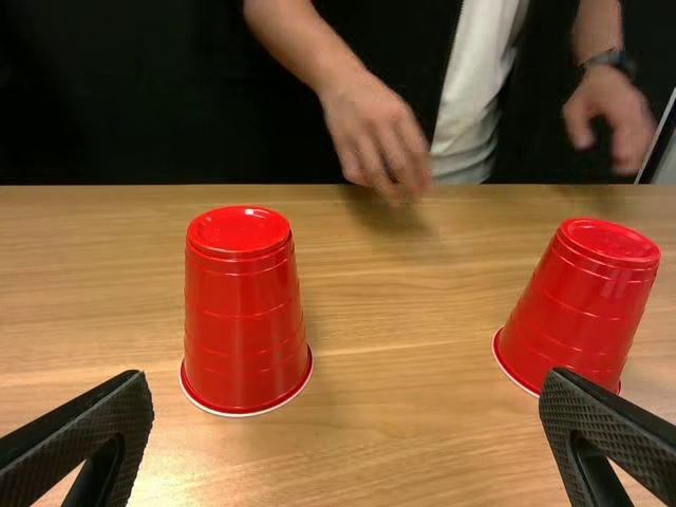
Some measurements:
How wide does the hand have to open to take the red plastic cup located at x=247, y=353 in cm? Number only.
7.3

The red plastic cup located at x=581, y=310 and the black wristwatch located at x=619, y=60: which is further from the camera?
black wristwatch

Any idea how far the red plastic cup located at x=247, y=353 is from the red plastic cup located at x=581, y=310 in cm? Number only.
22.0

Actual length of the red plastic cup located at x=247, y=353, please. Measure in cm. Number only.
13.5

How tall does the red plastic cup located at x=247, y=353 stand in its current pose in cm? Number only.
11.3

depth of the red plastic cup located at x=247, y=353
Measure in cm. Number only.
25.2

